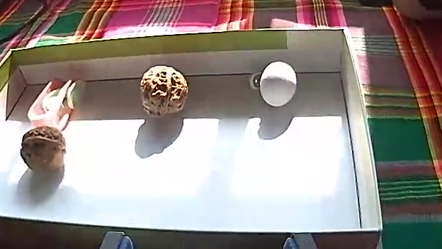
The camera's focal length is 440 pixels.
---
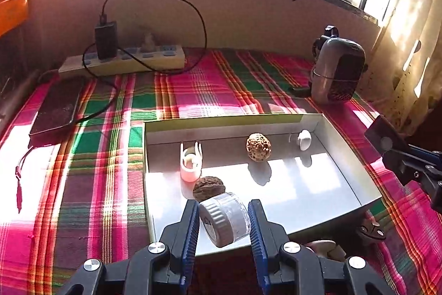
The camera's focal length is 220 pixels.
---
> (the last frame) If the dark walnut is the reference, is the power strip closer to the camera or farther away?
Farther
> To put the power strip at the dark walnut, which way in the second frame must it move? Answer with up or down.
Down
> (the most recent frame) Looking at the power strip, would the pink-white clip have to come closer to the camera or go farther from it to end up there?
Farther
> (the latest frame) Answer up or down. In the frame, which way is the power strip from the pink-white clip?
Up
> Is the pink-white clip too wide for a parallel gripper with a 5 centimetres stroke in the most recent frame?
No
